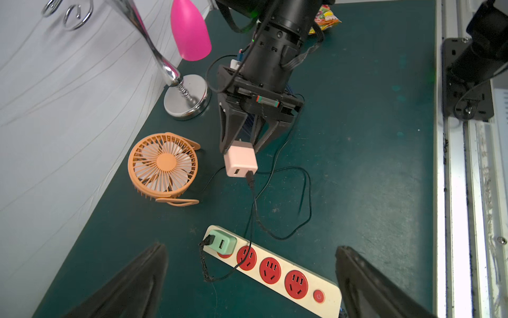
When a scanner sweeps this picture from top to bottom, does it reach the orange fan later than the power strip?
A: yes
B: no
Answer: B
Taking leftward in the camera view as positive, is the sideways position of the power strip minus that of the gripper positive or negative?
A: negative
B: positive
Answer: A
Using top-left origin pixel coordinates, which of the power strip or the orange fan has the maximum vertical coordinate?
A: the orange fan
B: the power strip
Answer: B
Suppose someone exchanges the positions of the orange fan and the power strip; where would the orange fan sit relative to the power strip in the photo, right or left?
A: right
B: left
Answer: A
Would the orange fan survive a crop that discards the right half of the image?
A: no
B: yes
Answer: B
